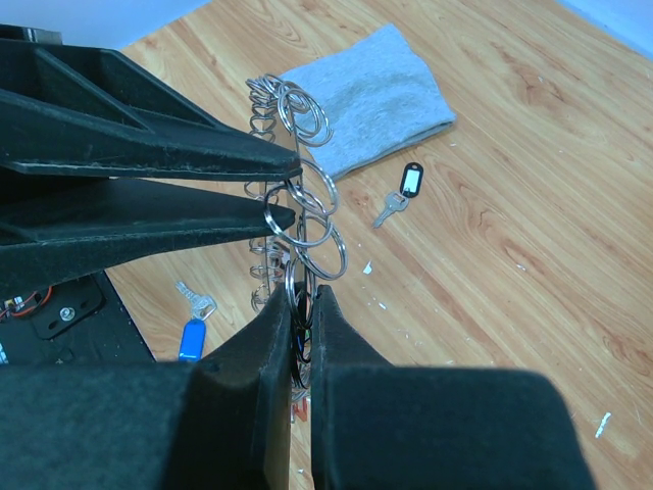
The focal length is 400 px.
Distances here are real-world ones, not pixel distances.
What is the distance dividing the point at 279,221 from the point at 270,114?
5.7 centimetres

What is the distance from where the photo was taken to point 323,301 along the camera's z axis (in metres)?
0.123

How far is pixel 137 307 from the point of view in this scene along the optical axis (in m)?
0.413

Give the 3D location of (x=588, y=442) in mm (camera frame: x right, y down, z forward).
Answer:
(233, 176, 346)

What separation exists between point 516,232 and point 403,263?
0.427ft

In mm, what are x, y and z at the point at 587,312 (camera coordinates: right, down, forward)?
(262, 70, 391)

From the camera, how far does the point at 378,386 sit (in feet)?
0.107

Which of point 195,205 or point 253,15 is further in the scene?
point 253,15

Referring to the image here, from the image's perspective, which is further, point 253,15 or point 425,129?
point 253,15

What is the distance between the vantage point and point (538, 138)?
1.563 ft

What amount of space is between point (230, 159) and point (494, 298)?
36.5cm

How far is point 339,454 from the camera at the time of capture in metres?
0.029

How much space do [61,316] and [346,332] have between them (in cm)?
41.3

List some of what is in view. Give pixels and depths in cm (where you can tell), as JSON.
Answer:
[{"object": "keyring", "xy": [307, 218]}, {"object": "blue tag", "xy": [192, 335], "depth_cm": 39.4}, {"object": "black tag", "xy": [407, 186], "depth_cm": 45.4}, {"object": "grey cloth square", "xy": [367, 92], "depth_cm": 46.8}]

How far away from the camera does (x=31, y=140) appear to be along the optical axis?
0.086m

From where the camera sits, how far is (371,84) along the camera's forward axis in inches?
18.46

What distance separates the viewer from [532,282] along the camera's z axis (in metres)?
0.406

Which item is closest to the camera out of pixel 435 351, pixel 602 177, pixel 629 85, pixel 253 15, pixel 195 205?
pixel 195 205
